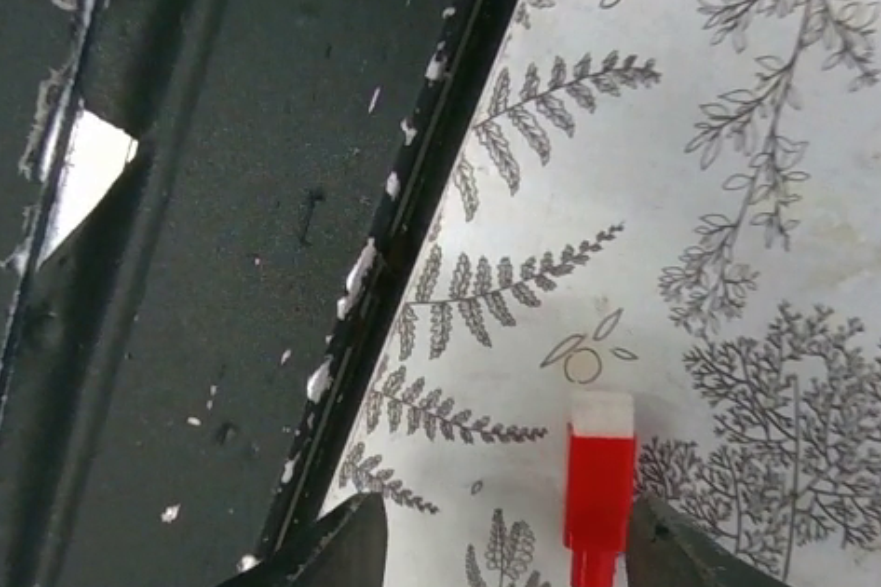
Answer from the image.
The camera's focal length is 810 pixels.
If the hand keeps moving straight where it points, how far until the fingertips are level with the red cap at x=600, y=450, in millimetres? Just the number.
11
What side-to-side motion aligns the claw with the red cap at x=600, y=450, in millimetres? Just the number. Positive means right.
+19
